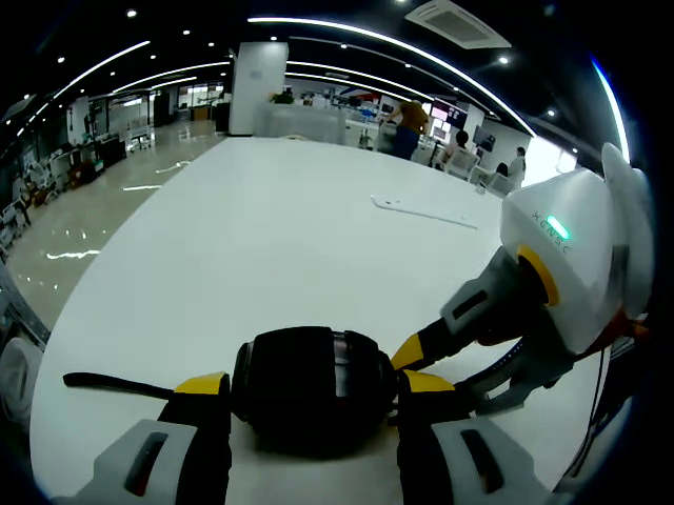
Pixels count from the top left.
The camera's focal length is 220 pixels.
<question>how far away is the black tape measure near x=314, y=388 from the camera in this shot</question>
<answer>73 mm.</answer>
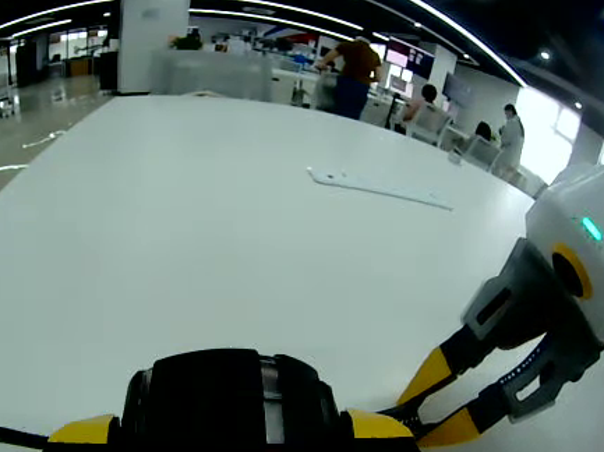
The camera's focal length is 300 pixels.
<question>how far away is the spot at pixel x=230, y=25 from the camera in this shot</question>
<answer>5028 mm.</answer>
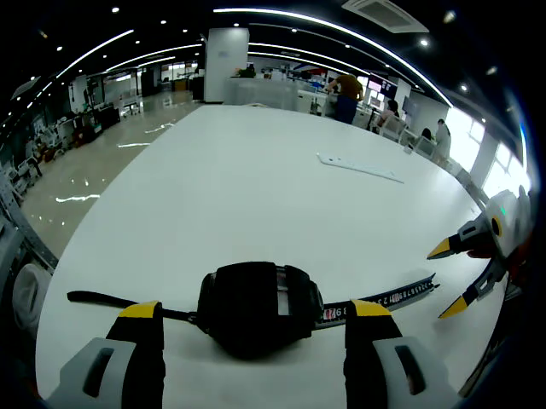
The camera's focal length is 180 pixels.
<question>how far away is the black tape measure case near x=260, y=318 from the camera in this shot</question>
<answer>78 mm.</answer>
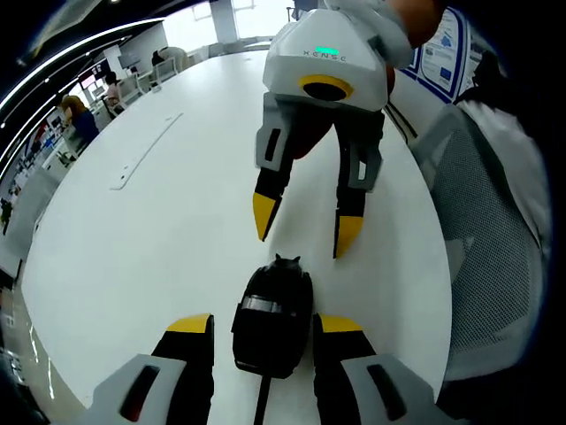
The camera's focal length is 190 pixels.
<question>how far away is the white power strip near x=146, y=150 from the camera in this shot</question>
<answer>350 mm.</answer>
